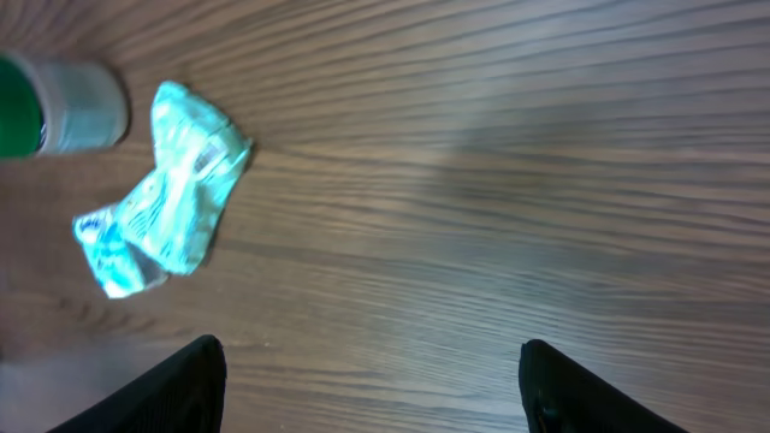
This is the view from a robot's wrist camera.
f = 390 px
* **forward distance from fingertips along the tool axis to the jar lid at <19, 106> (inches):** 7
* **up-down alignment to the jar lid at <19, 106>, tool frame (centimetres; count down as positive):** -3
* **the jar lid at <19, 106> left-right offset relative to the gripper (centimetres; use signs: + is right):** -22
